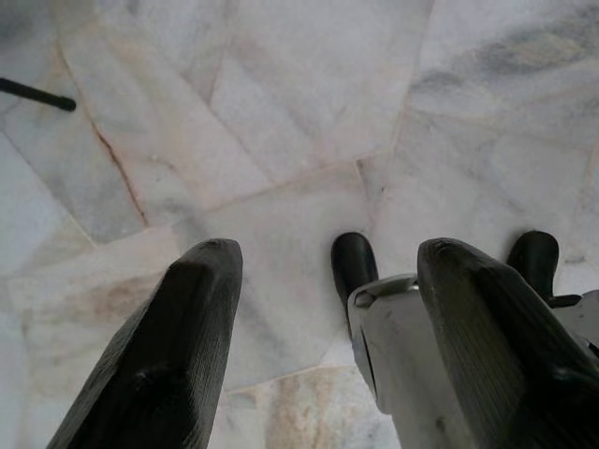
Query: What depth would a depth sensor at the camera report for the surface at (x=556, y=206)?
A. 62.4 cm
B. 109.9 cm
C. 193.5 cm
D. 35.5 cm
Result: A
Query: What's the depth to the surface at (x=310, y=299)?
A. 65.4 cm
B. 100.8 cm
Result: A
Query: the depth at the surface at (x=305, y=384)?
A. 16.3 cm
B. 41.2 cm
C. 25.9 cm
D. 65.6 cm
Result: D
Query: The surface at (x=111, y=177) is how far from the camera?
A. 69.0 cm
B. 15.8 cm
C. 33.0 cm
D. 144.4 cm
Result: A
Query: is the camera less than 90 cm away from the surface at (x=326, y=364)
A. Yes
B. No
Result: A
Query: Estimate the distance between the camera and the surface at (x=502, y=68).
A. 90.4 cm
B. 63.7 cm
Result: B
